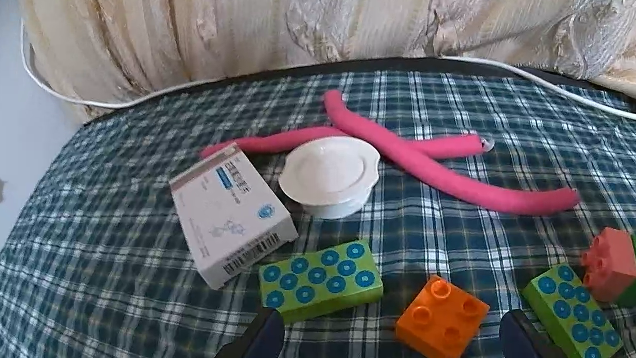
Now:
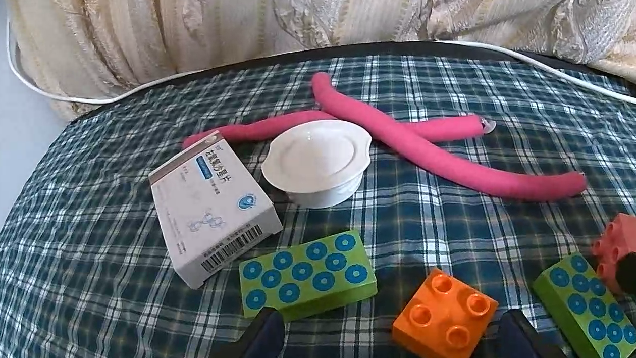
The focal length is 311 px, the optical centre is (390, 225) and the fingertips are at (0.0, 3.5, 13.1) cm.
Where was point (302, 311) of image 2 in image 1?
[315, 311]
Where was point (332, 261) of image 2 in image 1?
[344, 267]
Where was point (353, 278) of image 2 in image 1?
[362, 283]
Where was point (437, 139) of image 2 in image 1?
[440, 156]
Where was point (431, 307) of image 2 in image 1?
[430, 309]
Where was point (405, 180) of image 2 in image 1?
[410, 194]
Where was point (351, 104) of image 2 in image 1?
[360, 122]
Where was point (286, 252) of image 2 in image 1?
[302, 258]
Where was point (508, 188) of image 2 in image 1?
[504, 203]
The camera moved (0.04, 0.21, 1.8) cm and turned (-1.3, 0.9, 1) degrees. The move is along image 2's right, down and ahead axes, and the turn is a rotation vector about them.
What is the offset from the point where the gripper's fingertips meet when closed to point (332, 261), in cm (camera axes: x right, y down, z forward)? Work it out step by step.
Same point in image 1: (344, 267)
Lens distortion: small
With the camera's turn undone = (344, 267) rotated by (1.3, -0.9, -1) degrees = (340, 261)
Disparity in x = 340 - 332 = 8 px, too small to triangulate
Depth by eye ≈ 13.5 cm
Right of the camera = (x - centre x) × depth / focal length = (332 - 390) × 13.5 / 311 = -2.5 cm
Down from the camera = (y - centre y) × depth / focal length = (261 - 225) × 13.5 / 311 = 1.6 cm
Offset = (right, down, depth) - fingertips = (-2.5, 1.6, 13.5) - (0.0, 3.5, 13.1) = (-2.5, -1.9, 0.4) cm
Between the fingers? maybe
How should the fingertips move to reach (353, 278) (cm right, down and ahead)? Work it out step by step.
Same point in image 1: (362, 283)
Lens distortion: small
With the camera's turn undone = (362, 283) rotated by (1.3, -0.9, -1) degrees = (358, 276)
Disparity in x = 358 - 353 = 5 px, too small to triangulate
Depth by eye ≈ 13.0 cm
Right of the camera = (x - centre x) × depth / focal length = (353 - 390) × 13.0 / 311 = -1.5 cm
Down from the camera = (y - centre y) × depth / focal length = (278 - 225) × 13.0 / 311 = 2.2 cm
Offset = (right, down, depth) - fingertips = (-1.5, 2.2, 13.0) - (0.0, 3.5, 13.1) = (-1.5, -1.3, -0.1) cm
Between the fingers? maybe
